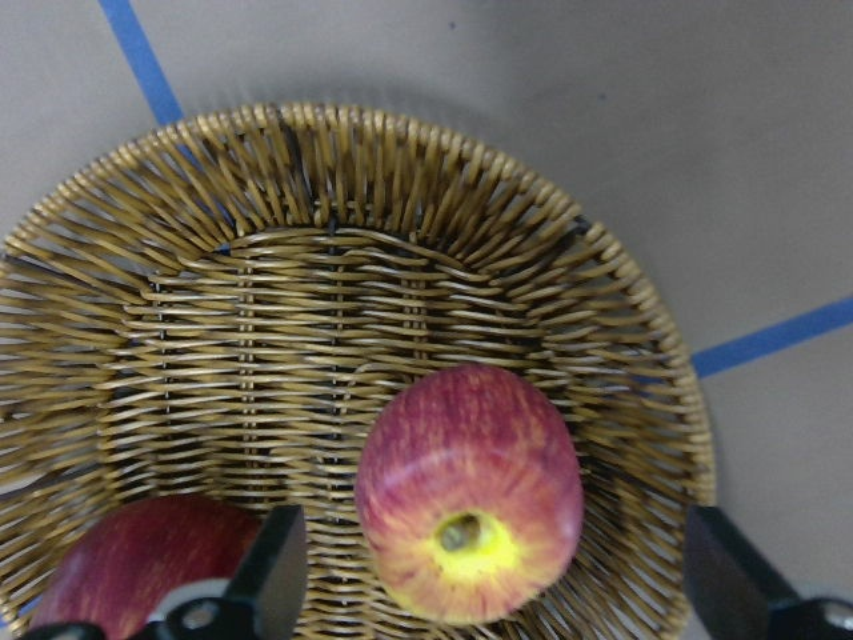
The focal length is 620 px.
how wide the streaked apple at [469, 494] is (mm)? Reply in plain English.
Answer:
Best guess: 65 millimeters.
